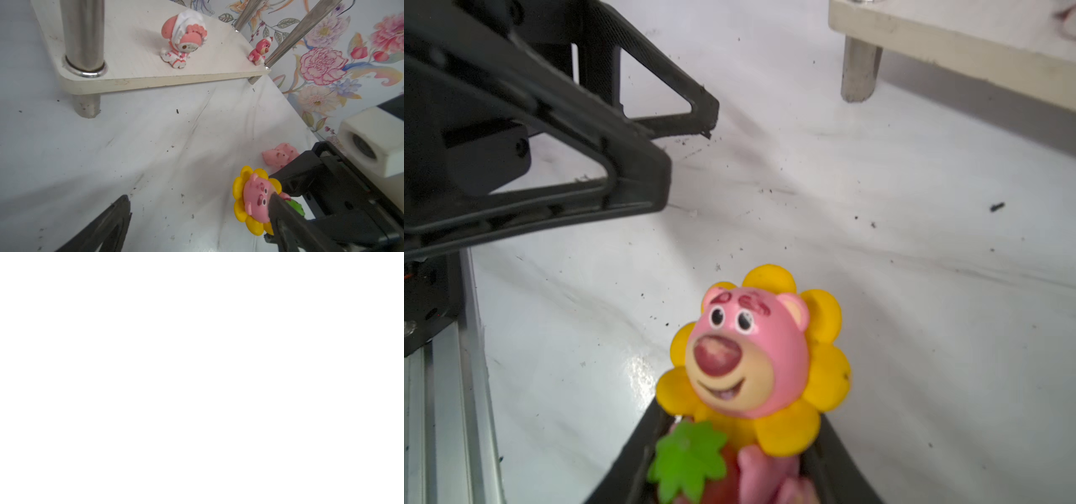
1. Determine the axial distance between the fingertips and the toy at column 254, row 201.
roughly 2cm
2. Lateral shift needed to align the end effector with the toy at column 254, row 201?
right by 5cm
